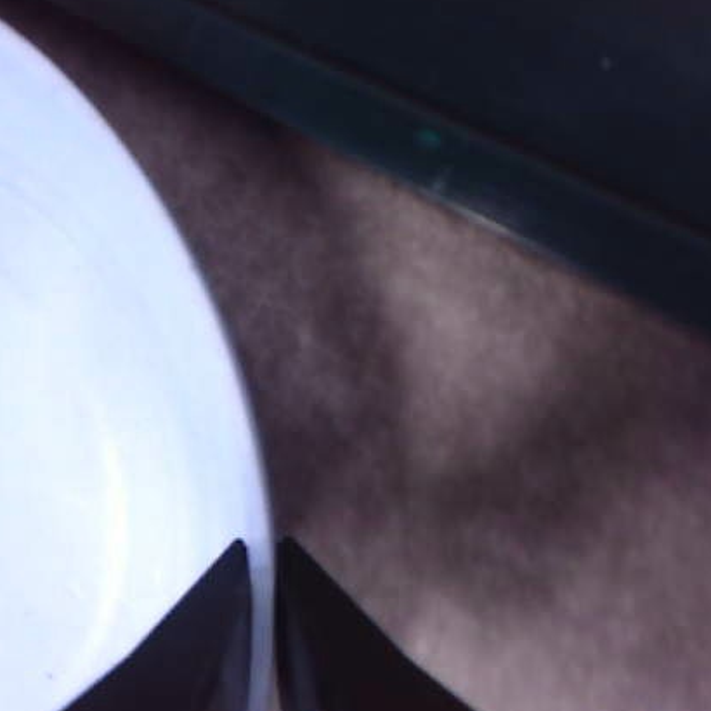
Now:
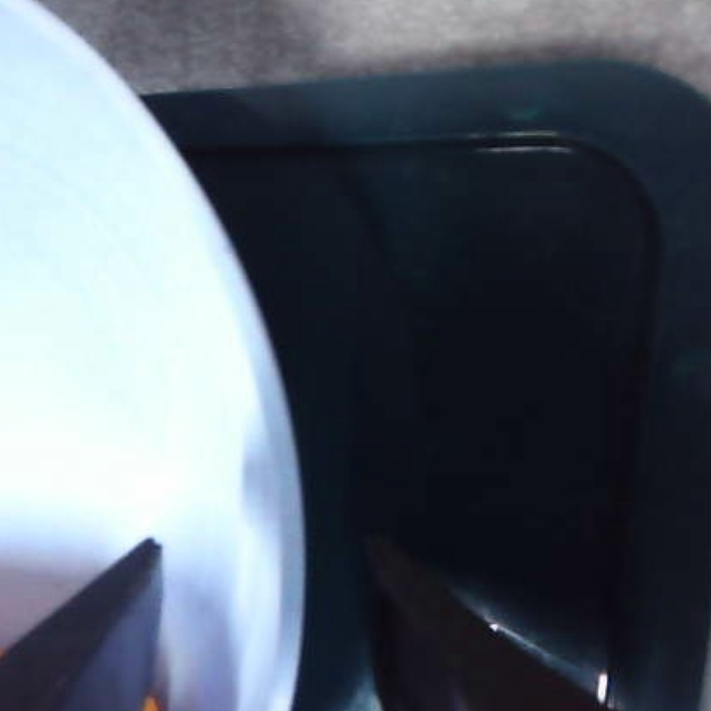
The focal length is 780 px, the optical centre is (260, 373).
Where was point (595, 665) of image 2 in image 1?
out of view
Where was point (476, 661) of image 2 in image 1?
on the gripper
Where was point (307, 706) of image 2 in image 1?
out of view
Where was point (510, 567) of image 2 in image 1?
out of view
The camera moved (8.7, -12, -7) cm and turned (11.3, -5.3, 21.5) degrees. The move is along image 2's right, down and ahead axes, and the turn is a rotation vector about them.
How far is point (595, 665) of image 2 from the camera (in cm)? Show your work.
Same point in image 1: out of view, so can't triangulate
Depth ≈ 11.7 cm
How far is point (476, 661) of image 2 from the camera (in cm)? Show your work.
Same point in image 1: it moves with the camera, so can't triangulate
Depth ≈ 8.3 cm
